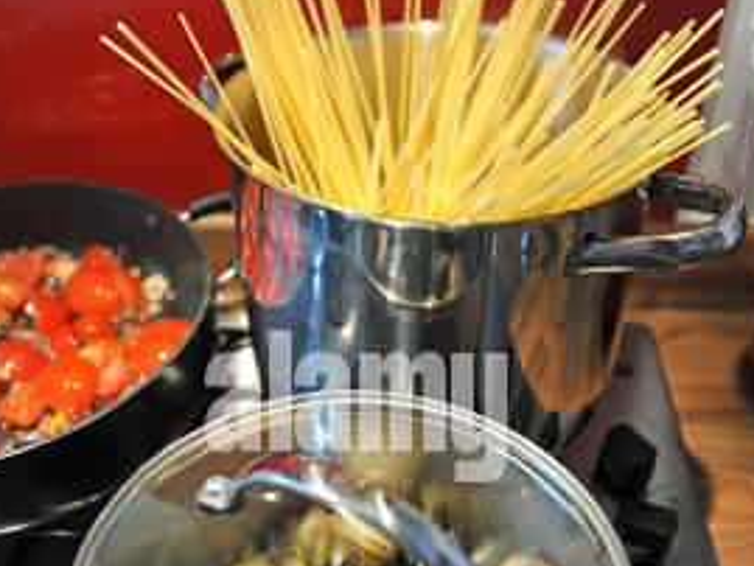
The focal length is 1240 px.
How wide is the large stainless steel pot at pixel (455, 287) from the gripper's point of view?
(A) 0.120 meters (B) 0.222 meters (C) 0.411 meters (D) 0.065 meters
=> B
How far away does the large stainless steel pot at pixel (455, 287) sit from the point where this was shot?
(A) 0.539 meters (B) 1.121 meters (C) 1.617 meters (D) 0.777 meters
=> A
